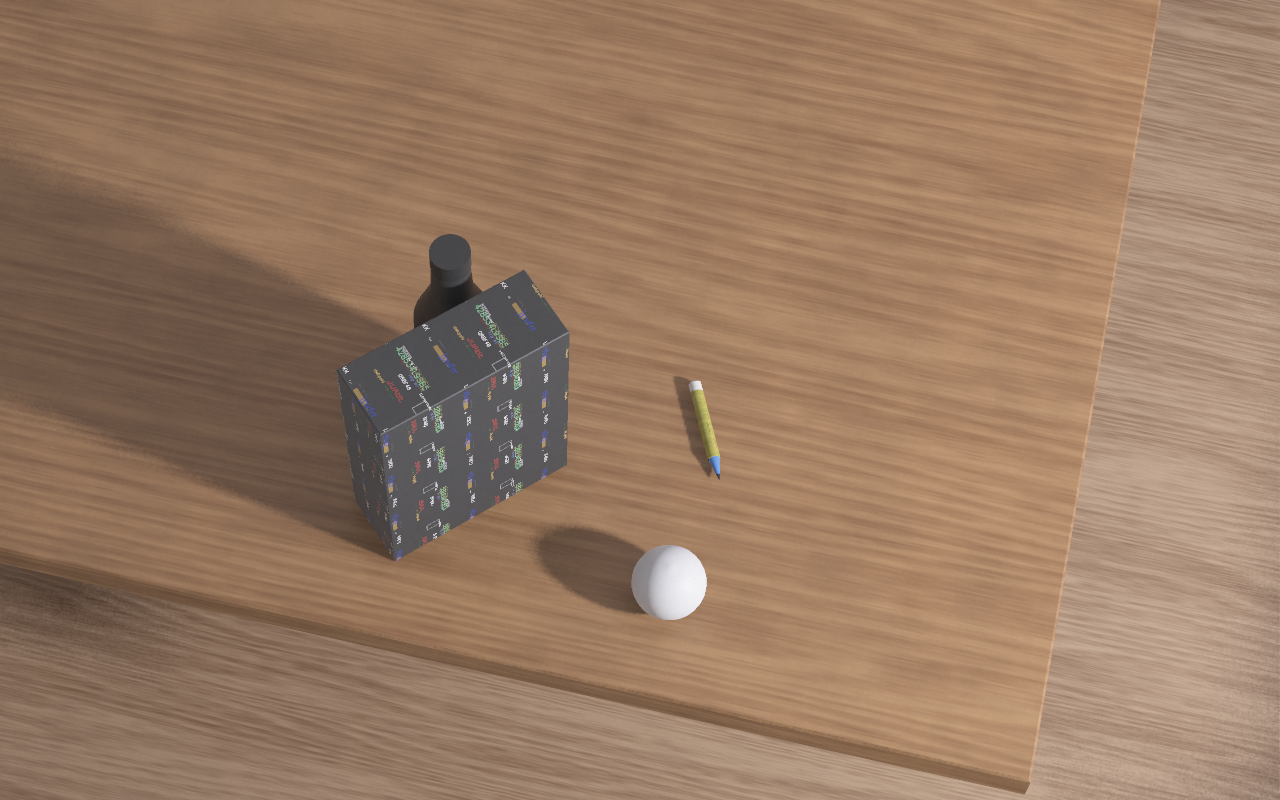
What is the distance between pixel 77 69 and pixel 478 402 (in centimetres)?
56.8

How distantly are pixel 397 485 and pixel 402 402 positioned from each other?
93 mm

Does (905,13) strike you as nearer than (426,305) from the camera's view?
No

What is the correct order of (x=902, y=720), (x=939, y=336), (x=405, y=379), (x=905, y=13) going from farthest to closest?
(x=905, y=13) > (x=939, y=336) > (x=902, y=720) > (x=405, y=379)

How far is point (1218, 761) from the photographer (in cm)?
267.9

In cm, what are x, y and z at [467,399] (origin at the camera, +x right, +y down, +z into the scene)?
(-12.2, 0.0, 188.8)

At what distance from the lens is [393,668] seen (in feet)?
8.844

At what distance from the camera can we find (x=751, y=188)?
87.05 inches

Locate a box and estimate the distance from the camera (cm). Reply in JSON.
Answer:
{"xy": [457, 414], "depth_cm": 189.9}

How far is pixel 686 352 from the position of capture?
2.138 metres

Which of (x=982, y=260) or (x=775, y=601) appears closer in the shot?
(x=775, y=601)

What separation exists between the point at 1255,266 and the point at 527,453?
1.214 meters

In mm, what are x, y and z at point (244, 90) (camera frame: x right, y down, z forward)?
(-332, -260, 2239)

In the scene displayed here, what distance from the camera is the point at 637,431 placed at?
2.104 meters

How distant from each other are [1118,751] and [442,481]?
3.240 ft

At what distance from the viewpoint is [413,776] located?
2644 mm

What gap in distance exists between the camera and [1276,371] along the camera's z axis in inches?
113.69

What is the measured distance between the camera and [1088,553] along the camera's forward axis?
9.122ft

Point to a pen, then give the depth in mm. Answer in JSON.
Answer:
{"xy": [705, 425], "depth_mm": 2097}
